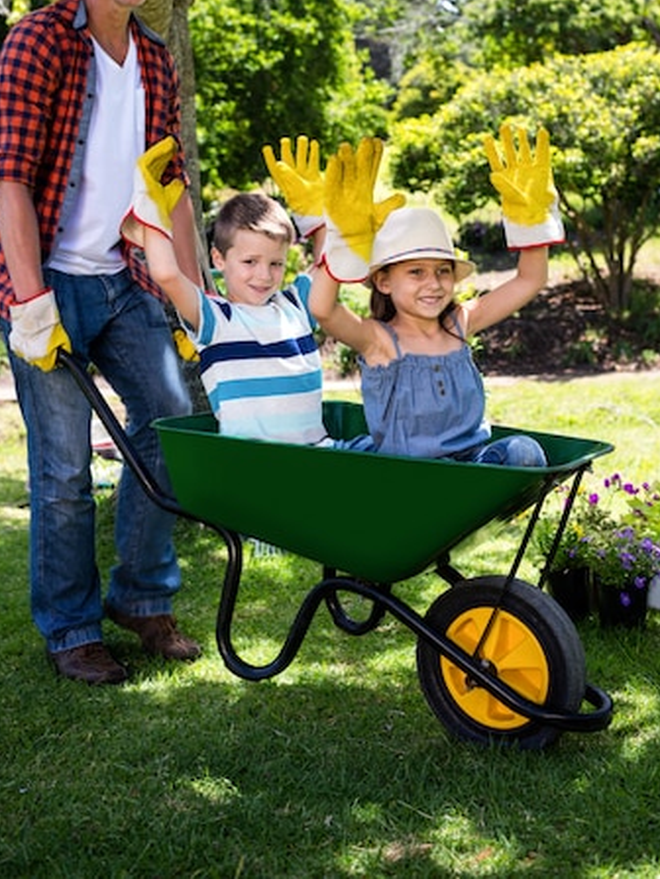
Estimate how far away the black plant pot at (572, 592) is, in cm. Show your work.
Endpoints: (576, 567), (576, 623)
Physical span ≈ 14.5 cm
Span in pixels = 623 - 567 = 56 px
Focal length ≈ 1330 px
Distance = focal length × physical span / span in pixels = 1330 × 14.5 / 56 = 344.4 cm
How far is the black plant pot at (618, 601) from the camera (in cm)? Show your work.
Endpoints: (595, 603), (647, 603)
Physical span ≈ 13.2 cm
Span in pixels = 647 - 595 = 52 px
Distance = focal length × physical span / span in pixels = 1330 × 13.2 / 52 = 337.6 cm
